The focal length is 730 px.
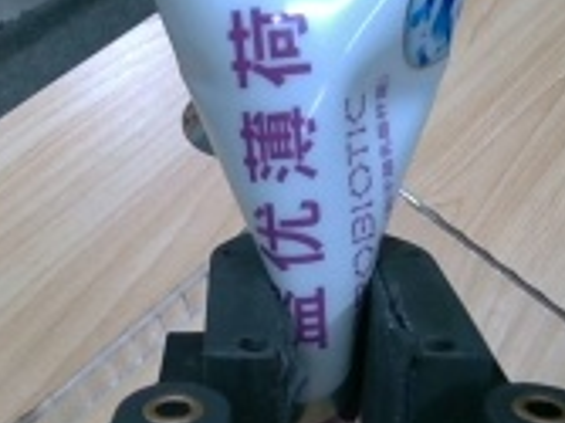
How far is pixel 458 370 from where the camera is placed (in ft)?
0.253

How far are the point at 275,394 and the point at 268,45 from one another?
0.036 m

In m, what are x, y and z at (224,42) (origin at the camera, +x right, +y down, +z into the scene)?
(-0.006, -0.017, 0.075)

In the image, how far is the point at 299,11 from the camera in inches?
2.89

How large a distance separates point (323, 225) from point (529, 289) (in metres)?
0.198

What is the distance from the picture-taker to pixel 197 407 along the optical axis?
70 millimetres

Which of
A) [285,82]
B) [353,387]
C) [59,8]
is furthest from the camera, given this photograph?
[59,8]

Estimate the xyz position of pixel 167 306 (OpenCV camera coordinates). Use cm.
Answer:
(-4.2, 3.4, 25.9)

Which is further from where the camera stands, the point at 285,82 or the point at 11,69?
the point at 11,69

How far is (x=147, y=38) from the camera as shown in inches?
14.32

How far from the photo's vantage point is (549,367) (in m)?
0.247

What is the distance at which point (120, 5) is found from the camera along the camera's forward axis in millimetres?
1384

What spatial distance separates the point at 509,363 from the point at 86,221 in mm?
167

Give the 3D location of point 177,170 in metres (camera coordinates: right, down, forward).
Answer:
(-0.045, -0.017, 0.307)

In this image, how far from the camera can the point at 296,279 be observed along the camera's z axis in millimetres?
88

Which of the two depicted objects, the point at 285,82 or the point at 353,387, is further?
the point at 353,387

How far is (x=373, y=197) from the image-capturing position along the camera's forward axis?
86mm

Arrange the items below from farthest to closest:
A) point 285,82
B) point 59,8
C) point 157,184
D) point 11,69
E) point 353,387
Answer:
point 59,8, point 11,69, point 157,184, point 353,387, point 285,82

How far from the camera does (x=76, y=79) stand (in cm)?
34.5

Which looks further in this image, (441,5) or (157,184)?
(157,184)

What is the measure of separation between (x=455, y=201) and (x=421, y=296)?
0.213 m

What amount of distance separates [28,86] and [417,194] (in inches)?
42.65
